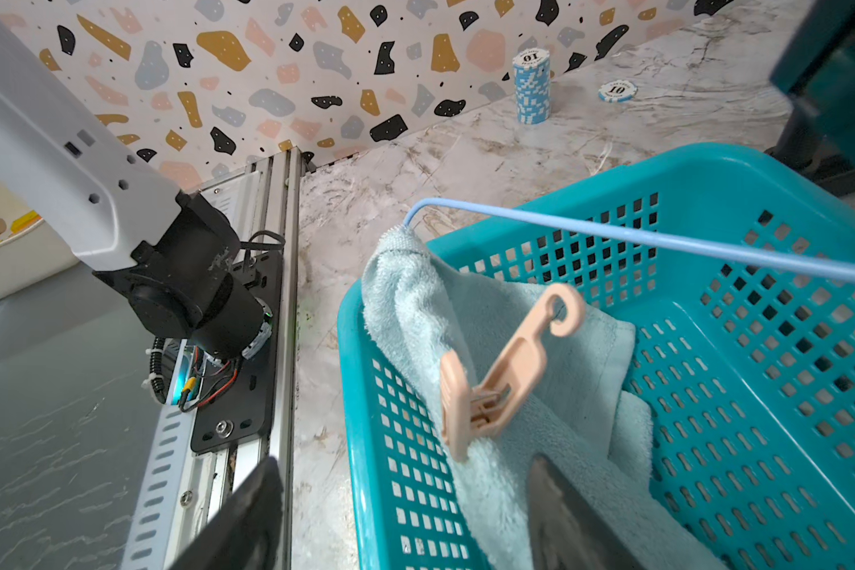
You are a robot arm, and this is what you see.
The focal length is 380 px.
The teal basket at column 794, row 377 appears at a camera distance of twenty-one centimetres.
Relative to the end effector, the teal basket at column 794, row 377 falls on the right.
